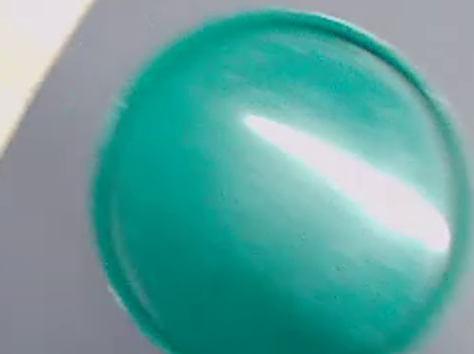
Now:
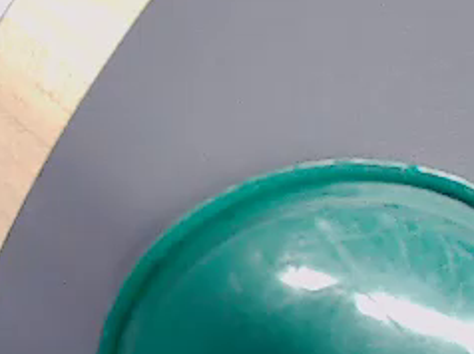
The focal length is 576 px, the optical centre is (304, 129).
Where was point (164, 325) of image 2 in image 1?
[139, 132]
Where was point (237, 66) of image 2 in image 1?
out of view
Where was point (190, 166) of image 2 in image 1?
[168, 24]
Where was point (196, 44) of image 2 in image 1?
out of view
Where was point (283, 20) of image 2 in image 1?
out of view
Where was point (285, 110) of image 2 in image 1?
out of view
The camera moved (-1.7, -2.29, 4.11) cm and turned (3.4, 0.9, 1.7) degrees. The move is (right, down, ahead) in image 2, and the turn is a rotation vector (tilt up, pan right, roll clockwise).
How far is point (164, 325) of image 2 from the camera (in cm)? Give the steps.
Same point in image 1: (139, 132)
Lens distortion: too large to triangulate
Estimated depth: about 8.6 cm
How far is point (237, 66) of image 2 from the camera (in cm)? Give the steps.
Same point in image 1: out of view, so can't triangulate
Estimated depth: about 9.8 cm
